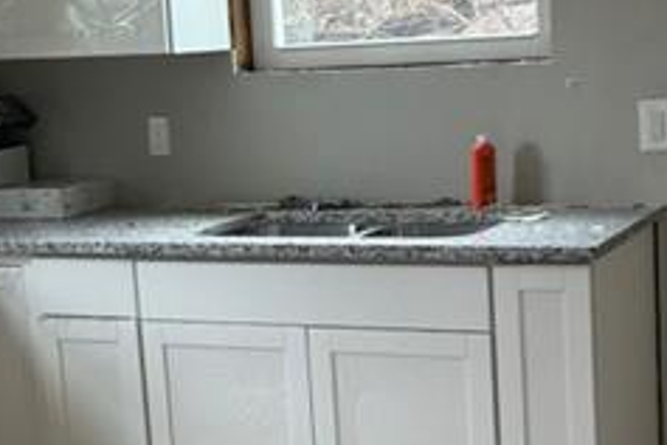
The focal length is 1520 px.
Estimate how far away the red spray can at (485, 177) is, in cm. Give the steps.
Edges: (482, 135), (483, 210)
Actual span ≈ 18.6 cm
Apparent span = √((483 - 482)² + (210 - 135)²) = 75 px
Depth = focal length · actual span / apparent span = 1520 · 18.6 / 75 = 377.0 cm
